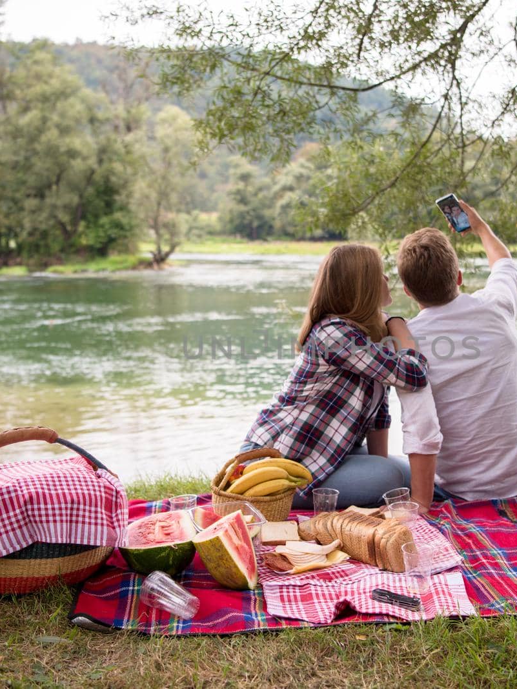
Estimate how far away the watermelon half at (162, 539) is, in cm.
300.4
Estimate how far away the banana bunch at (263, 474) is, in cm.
339.8
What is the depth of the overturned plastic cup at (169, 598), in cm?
277.1
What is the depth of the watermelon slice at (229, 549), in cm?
293.2
